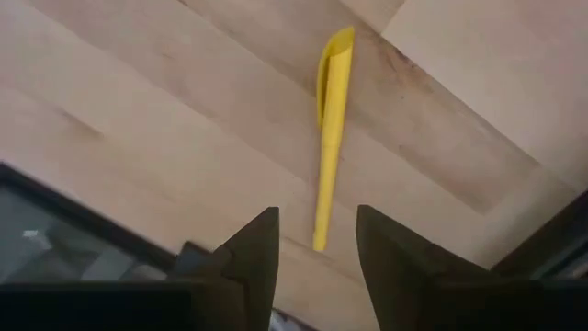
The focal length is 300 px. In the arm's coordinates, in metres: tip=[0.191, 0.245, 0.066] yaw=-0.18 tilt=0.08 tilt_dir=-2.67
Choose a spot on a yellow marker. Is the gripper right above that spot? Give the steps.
Yellow marker: pixel (332, 129)
Where the gripper would land: (316, 145)
Gap right in the picture ≈ 0.008 m
Gap up in the picture ≈ 0.014 m
Picture right, in the arm's axes = (cos(yaw), sin(yaw)) = (cos(-0.18), sin(-0.18)) = (0.984, -0.179)
Picture up, in the arm's axes = (-sin(yaw), cos(yaw)) = (0.179, 0.984)
Move = gap right × picture right + gap up × picture up = 0.008 × (0.984, -0.179) + 0.014 × (0.179, 0.984) = (0.010, 0.012) m
New position = tip + move = (0.191, 0.245) + (0.010, 0.012) = (0.201, 0.257) m
Length of the move = √(0.010² + 0.012²) = 0.016 m
Lined up (within 0.02 m)? 0.016 < 0.02, so yes
